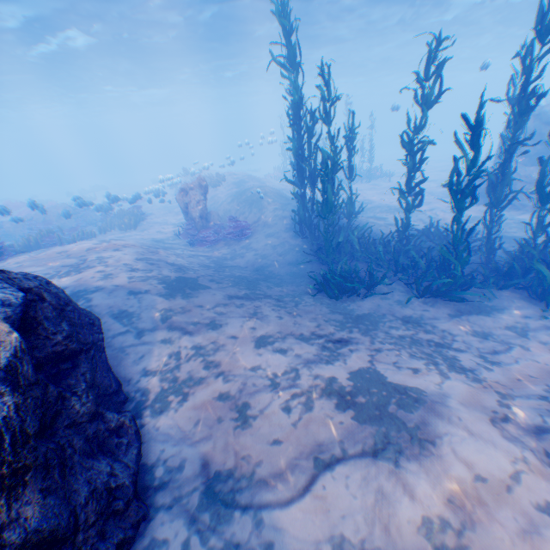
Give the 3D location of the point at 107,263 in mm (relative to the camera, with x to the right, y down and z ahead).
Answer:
(-4753, -330, 7820)

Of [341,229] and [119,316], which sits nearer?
[119,316]

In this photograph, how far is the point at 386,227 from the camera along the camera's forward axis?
1209 centimetres

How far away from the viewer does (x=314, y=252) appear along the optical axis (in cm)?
1026

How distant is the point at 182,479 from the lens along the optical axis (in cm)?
311

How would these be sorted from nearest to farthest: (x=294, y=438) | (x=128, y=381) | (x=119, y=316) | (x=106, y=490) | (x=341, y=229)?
1. (x=106, y=490)
2. (x=294, y=438)
3. (x=128, y=381)
4. (x=119, y=316)
5. (x=341, y=229)

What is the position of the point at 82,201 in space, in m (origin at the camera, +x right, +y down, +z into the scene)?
(-10.60, -4.06, 15.18)

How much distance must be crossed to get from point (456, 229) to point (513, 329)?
263 centimetres

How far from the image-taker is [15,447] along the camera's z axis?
2.07 metres

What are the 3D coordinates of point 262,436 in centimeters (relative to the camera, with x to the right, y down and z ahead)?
(-15, 201, 341)

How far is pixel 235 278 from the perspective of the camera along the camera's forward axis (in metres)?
8.92

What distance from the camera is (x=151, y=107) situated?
181 feet

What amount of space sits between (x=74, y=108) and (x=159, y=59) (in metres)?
31.6

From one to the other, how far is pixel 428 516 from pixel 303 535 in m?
1.18

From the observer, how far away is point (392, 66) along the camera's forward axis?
135ft

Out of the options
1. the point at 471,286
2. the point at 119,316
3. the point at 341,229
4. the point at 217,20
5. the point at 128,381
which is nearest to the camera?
the point at 128,381

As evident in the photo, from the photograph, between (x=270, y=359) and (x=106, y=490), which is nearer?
(x=106, y=490)

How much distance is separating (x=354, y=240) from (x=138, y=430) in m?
8.38

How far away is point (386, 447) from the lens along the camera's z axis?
3.12 metres

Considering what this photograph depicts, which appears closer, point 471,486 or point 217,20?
point 471,486

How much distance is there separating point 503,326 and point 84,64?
38.1m

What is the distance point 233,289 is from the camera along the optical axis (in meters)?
7.57

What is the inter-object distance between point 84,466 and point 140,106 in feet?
210
